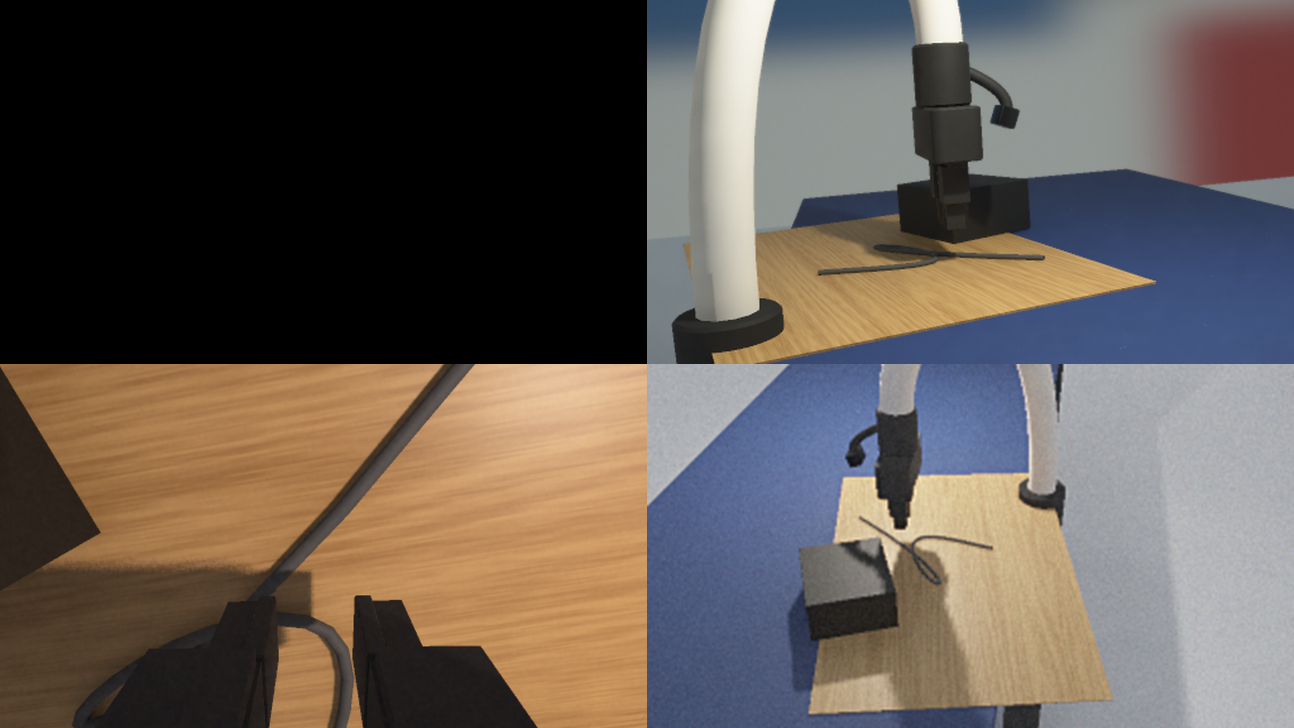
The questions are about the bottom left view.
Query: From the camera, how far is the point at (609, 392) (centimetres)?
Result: about 13.6 centimetres
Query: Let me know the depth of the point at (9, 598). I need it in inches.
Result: about 6.4 inches
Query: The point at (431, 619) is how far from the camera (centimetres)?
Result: about 16.7 centimetres
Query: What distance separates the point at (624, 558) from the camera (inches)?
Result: about 6.2 inches
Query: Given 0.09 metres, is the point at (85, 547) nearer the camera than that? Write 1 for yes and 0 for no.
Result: 0
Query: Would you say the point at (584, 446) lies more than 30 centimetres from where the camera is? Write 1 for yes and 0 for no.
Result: 0
